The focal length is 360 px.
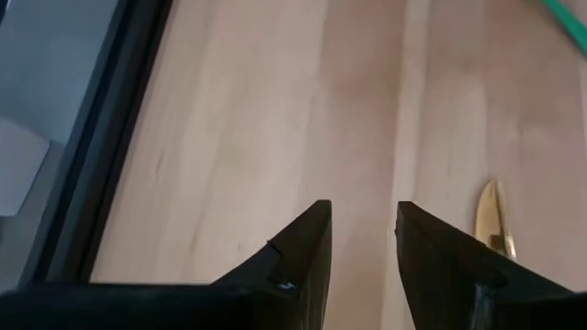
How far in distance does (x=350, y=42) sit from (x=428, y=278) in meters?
0.164

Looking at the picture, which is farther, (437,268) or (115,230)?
(115,230)

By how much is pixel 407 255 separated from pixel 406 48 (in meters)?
0.149

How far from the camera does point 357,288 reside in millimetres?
172

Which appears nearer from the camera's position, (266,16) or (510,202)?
(510,202)

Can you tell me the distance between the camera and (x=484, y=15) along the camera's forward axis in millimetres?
198

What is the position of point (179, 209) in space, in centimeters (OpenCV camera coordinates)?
(-6.0, 2.3, 19.6)

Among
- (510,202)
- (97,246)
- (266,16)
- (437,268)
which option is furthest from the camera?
(266,16)

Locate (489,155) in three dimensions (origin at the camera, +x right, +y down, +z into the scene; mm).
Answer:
(101, -5, 178)

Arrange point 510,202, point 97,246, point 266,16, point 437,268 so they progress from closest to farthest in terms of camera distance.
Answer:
point 437,268
point 510,202
point 97,246
point 266,16

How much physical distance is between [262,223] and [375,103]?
0.289ft

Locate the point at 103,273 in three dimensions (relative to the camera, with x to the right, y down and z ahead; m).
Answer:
(-0.098, 0.056, 0.193)

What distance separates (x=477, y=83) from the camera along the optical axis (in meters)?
0.188

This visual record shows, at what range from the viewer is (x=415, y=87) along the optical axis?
19.4cm

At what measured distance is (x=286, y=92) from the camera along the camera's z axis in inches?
8.05

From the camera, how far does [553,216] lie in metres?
0.165

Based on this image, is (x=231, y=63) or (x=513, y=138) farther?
(x=231, y=63)

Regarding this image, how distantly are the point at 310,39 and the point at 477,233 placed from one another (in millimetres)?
140

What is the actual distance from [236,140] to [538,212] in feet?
0.522

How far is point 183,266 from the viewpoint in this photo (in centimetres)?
18.8

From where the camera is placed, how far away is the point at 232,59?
0.215m

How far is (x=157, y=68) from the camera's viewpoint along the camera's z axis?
222 millimetres

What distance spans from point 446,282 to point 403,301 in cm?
11.3
